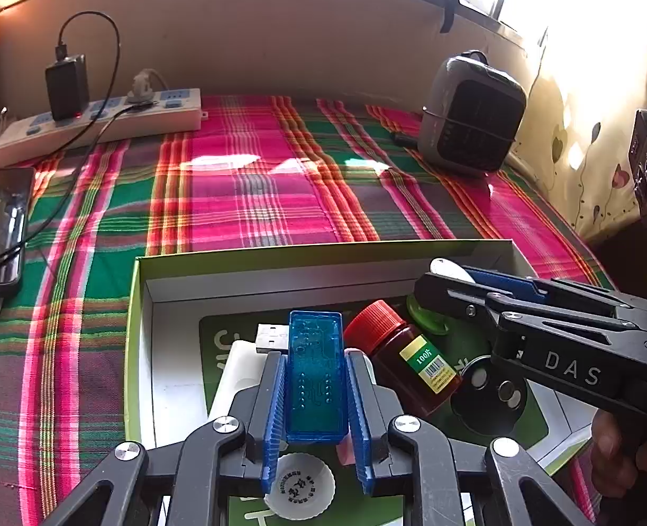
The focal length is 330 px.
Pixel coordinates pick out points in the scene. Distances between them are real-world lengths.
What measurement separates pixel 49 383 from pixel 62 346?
2.2 centimetres

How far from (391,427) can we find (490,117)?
0.343m

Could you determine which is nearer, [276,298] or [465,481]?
[465,481]

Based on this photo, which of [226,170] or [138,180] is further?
[226,170]

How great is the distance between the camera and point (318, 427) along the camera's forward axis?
10.1cm

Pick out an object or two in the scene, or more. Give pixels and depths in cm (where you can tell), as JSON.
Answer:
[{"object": "blue translucent USB stick", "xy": [316, 376], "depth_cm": 11.2}, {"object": "red cap", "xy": [374, 325], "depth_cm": 14.6}, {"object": "white block", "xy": [237, 379], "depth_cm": 12.1}, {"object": "grey heater", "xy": [472, 122], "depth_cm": 30.3}, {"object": "white round cap", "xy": [300, 484], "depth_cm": 9.8}, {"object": "white lid", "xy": [450, 270]}]

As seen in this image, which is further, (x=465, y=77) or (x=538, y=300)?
(x=465, y=77)

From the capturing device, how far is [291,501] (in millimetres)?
93

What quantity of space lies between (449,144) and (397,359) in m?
0.274

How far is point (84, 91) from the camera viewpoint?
246 mm

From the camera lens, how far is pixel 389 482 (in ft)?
0.205

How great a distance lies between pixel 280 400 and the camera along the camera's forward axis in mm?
94

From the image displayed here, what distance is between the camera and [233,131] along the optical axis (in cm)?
30.9

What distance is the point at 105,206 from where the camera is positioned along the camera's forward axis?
7.88 inches

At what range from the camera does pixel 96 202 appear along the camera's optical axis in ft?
0.660

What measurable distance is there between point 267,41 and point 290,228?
12.89 inches

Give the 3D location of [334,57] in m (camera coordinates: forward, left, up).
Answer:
(0.410, -0.019, 0.301)

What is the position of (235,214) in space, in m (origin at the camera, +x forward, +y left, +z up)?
(0.218, 0.060, 0.034)
